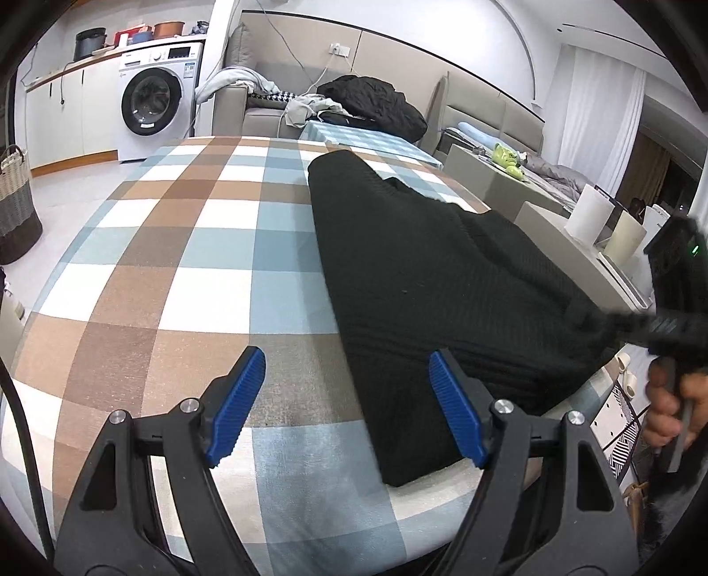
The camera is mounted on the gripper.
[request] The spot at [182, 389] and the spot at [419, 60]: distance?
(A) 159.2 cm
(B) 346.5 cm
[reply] (B) 346.5 cm
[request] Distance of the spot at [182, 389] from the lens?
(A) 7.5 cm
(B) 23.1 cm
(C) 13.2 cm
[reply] (C) 13.2 cm
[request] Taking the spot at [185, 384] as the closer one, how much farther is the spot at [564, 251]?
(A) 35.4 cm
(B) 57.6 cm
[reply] (A) 35.4 cm
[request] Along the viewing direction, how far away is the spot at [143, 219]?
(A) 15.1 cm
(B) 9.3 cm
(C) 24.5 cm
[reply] (C) 24.5 cm
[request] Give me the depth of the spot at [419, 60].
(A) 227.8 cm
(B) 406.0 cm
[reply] (A) 227.8 cm
